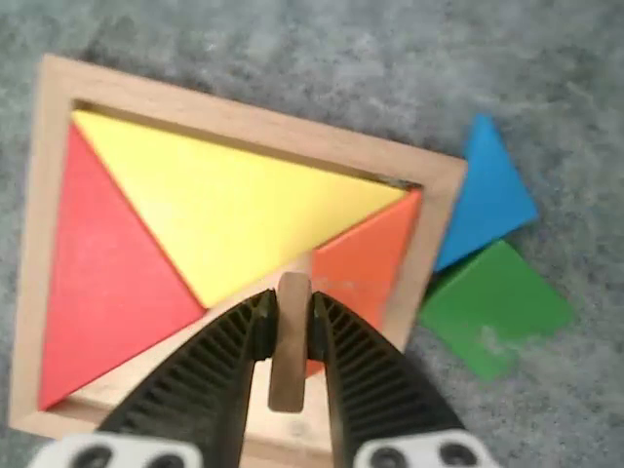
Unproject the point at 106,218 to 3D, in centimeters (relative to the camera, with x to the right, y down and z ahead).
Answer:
(-6.1, -0.3, 13.6)

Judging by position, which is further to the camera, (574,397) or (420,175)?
(574,397)

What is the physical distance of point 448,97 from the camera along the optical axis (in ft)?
0.441

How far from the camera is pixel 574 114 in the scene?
0.135 metres

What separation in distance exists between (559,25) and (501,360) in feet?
0.344

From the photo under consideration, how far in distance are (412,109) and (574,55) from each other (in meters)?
0.049

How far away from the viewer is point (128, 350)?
147mm

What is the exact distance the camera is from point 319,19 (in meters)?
0.130

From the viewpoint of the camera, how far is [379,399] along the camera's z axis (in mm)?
89

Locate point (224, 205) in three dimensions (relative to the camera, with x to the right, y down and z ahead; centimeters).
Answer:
(-2.5, -0.7, 13.4)

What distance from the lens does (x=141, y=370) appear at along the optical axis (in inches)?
6.18

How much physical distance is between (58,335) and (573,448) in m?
0.189

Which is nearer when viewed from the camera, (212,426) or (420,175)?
(212,426)

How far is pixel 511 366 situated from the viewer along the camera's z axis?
0.158 meters

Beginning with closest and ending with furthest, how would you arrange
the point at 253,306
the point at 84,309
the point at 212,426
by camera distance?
the point at 212,426 < the point at 253,306 < the point at 84,309

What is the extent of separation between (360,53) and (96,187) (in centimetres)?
8.9

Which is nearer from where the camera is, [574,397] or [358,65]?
[358,65]

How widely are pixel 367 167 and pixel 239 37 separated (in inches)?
2.12

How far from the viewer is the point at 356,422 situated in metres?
0.083

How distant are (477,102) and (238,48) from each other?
74 millimetres

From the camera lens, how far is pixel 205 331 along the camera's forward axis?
105 mm

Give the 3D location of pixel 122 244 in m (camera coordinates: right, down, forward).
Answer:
(-0.057, 0.005, 0.138)

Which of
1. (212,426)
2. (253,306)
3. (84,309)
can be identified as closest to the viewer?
(212,426)
